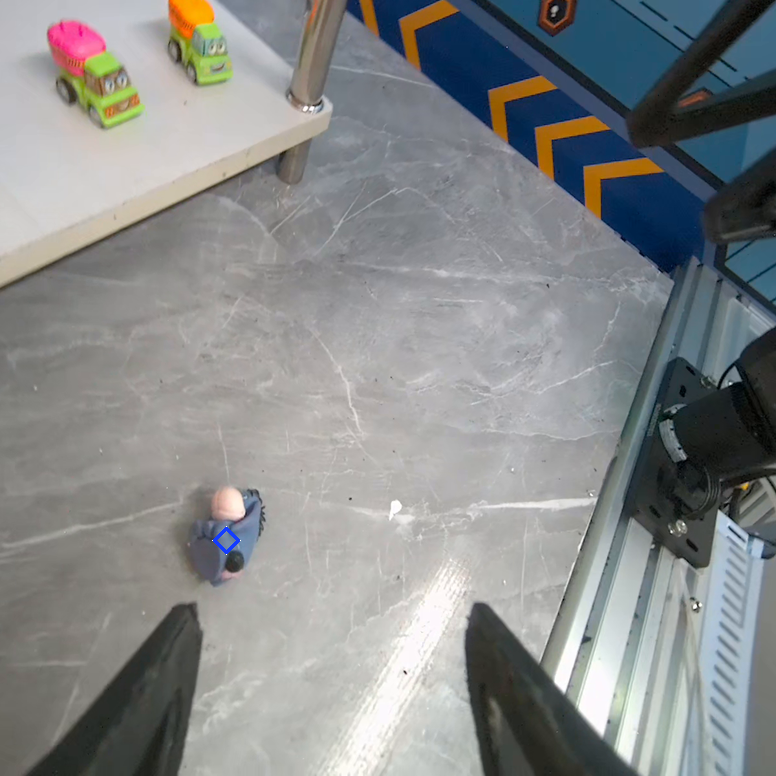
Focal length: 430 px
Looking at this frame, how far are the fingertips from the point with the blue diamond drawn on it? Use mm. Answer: 134
